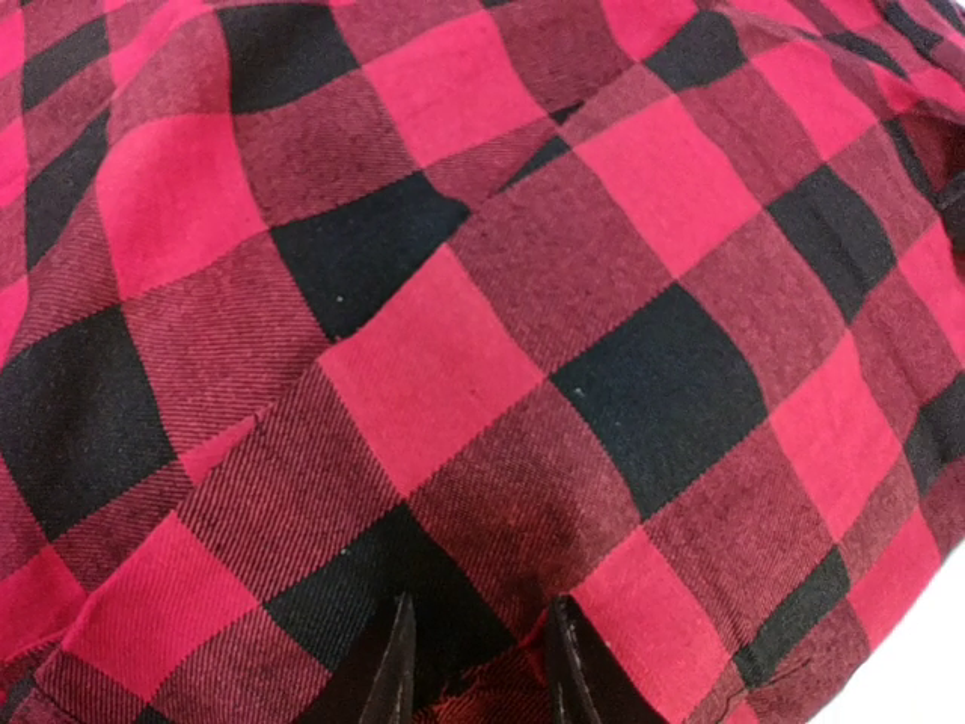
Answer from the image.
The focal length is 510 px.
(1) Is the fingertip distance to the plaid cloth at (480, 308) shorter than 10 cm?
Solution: yes
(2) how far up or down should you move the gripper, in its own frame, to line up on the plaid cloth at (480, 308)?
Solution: up by 5.1 cm
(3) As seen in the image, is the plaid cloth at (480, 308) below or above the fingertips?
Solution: above
